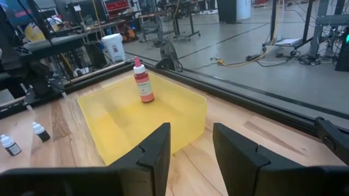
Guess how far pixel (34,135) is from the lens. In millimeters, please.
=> 433 millimeters
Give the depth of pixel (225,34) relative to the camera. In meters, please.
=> 3.624 meters
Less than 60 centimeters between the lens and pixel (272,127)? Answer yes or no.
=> yes
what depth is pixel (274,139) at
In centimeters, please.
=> 28.2 centimeters
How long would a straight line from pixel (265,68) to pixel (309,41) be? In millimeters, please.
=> 764 millimeters
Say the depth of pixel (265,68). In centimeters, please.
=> 244.1 centimeters
